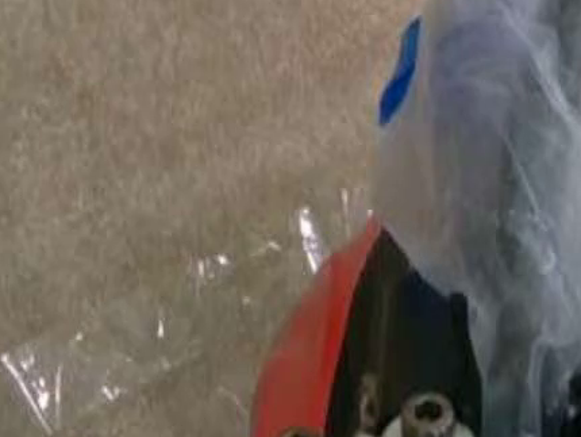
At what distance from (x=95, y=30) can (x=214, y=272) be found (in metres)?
0.138

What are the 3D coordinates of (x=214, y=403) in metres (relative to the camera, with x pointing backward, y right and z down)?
(-0.442, -0.047, 0.090)

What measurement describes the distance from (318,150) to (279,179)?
3.2 centimetres

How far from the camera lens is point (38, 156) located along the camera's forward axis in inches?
17.55

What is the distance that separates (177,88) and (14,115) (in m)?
0.096

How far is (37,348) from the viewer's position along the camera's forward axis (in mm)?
430

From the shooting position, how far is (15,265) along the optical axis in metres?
0.435

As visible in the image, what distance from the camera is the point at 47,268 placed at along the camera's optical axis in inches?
17.22

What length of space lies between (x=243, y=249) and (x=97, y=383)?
0.353 feet

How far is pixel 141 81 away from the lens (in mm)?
463

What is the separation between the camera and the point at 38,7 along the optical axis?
0.460m

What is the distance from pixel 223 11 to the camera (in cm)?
48.1

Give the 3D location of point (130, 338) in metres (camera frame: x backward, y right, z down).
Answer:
(-0.439, -0.096, 0.057)

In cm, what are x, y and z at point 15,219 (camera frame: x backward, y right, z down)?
(-43.8, -16.0, 0.2)

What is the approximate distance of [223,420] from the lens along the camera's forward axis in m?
0.442

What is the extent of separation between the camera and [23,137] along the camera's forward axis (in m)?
0.446
